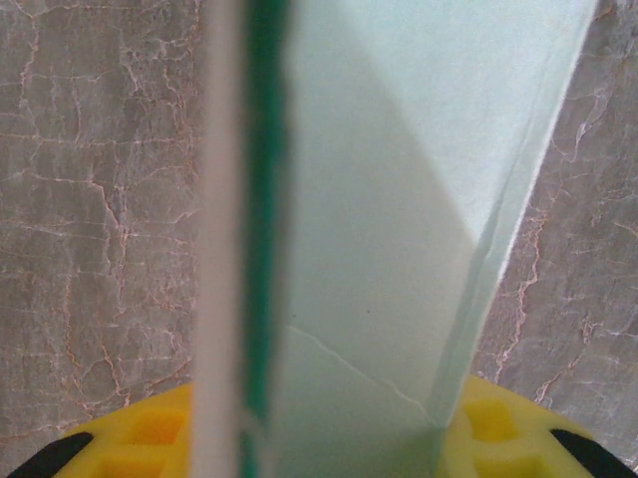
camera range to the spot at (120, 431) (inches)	2.6
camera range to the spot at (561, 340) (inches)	6.9
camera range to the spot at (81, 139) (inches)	5.7
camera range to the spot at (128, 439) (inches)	2.6
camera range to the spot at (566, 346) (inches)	6.9
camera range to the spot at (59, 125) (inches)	5.6
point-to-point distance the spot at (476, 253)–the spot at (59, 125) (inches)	6.0
